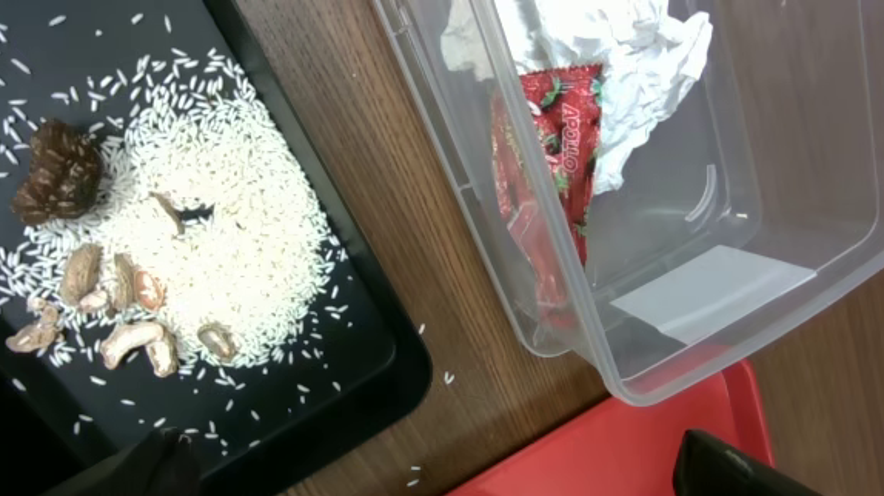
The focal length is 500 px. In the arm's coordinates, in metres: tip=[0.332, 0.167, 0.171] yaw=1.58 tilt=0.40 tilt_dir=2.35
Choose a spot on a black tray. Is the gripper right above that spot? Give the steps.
Black tray: pixel (13, 425)
Spot straight below the gripper: (336, 282)
Offset right in the image ≈ -0.153 m
Offset up in the image ≈ -0.061 m
Image right, in the arm's axes = (cos(yaw), sin(yaw)) = (cos(1.58), sin(1.58)) = (-0.009, 1.000)
Image up, in the arm's axes = (-sin(yaw), cos(yaw)) = (-1.000, -0.009)
Move = offset right × image right + offset up × image up = -0.153 × (-0.009, 1.000) + (-0.061) × (-1.000, -0.009) = (0.062, -0.152) m
Target = tip + move = (0.332, 0.167) + (0.062, -0.152) = (0.394, 0.015) m
Distance to move = √(0.062² + (-0.152)²) = 0.164 m
Lined up (within 0.02 m)? 0.164 ≥ 0.02, so no
